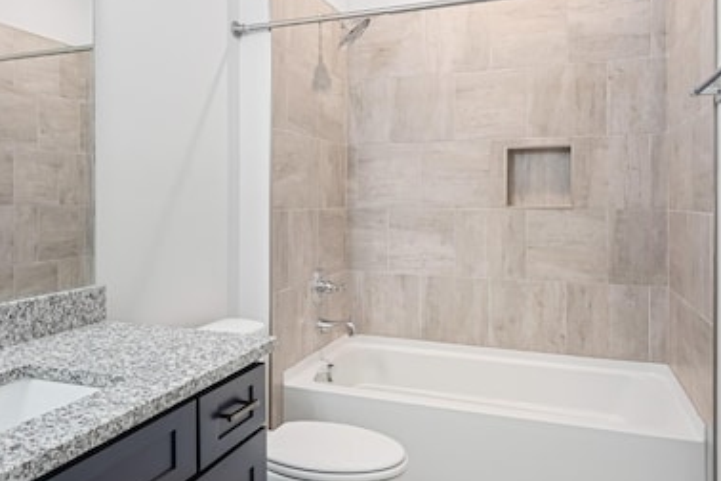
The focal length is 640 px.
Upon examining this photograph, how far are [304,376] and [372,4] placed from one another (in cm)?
191

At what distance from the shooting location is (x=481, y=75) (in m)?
3.12

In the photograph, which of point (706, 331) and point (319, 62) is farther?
point (319, 62)

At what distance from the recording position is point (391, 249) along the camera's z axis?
10.8 feet

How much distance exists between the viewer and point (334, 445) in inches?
79.7

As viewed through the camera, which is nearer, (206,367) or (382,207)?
(206,367)

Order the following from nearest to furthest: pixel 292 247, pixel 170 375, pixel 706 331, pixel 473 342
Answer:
pixel 170 375 < pixel 706 331 < pixel 292 247 < pixel 473 342

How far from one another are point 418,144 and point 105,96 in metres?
1.79

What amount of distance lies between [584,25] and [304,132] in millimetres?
1346

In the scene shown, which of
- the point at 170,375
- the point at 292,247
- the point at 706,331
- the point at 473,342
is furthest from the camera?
the point at 473,342

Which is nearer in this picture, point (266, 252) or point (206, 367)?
point (206, 367)

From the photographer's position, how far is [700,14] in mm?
2251

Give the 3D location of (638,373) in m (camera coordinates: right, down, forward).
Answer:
(1.18, 0.57, 2.86)

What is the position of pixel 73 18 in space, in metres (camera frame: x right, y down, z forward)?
(-0.75, -0.58, 1.62)

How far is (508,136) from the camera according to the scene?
310cm

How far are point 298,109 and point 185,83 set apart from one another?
73 cm

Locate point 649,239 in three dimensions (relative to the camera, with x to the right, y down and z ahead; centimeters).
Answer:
(126, 0, 294)

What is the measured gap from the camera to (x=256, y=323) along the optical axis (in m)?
2.20

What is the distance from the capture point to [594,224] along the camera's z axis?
301 cm

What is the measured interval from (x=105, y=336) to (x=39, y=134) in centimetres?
53

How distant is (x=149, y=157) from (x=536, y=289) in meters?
1.95

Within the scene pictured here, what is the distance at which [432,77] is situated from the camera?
319 centimetres

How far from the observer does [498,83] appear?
310cm
